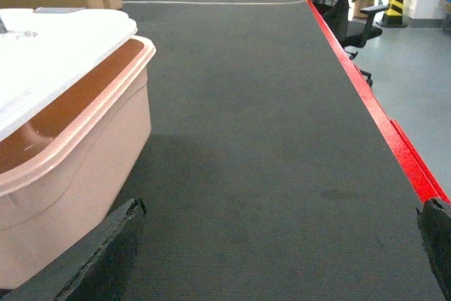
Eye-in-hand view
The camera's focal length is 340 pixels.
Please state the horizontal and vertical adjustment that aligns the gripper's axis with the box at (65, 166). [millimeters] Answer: left 155, down 89
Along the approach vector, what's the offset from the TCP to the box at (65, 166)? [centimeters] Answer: 14.0
